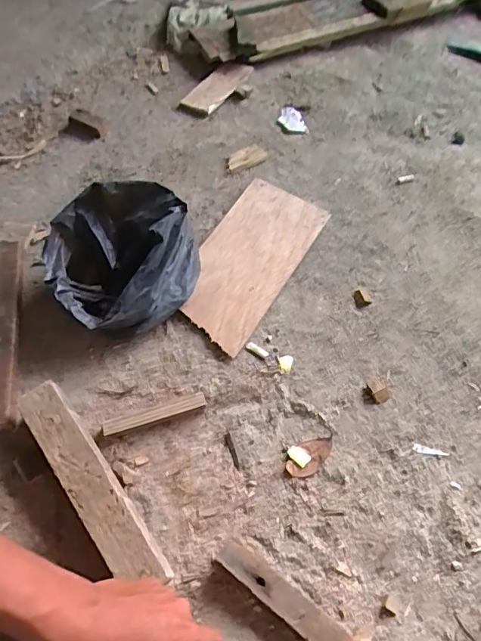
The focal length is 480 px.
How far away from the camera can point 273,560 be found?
49.1cm

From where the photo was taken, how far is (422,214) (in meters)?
0.784

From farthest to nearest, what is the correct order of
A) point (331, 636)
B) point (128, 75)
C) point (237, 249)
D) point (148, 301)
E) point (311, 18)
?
1. point (311, 18)
2. point (128, 75)
3. point (237, 249)
4. point (148, 301)
5. point (331, 636)

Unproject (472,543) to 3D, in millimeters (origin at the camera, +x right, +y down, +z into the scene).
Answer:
(243, 234, 498)

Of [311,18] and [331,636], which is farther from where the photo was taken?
[311,18]

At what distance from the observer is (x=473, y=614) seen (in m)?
0.467

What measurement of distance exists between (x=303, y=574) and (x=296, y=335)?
284 mm

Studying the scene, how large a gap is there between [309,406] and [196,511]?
7.10 inches

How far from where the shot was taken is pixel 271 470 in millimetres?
542

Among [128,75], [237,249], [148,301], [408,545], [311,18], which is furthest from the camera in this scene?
[311,18]

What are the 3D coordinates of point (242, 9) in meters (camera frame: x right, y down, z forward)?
(0.004, -0.711, 1.088)

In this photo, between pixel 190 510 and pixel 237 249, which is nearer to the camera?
pixel 190 510

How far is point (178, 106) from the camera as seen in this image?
2.904 feet

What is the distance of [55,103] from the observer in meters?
0.875

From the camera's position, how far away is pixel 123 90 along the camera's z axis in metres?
0.922

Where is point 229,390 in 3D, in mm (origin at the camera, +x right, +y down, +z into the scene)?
(-13, 85, 580)

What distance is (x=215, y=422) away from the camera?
563mm

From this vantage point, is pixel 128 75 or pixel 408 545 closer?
pixel 408 545

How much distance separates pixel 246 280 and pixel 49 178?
35.8 cm

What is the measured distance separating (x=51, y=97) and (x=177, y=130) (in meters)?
0.247

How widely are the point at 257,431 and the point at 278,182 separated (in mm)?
443

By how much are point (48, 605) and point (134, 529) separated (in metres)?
0.129

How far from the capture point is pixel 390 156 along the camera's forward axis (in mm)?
862
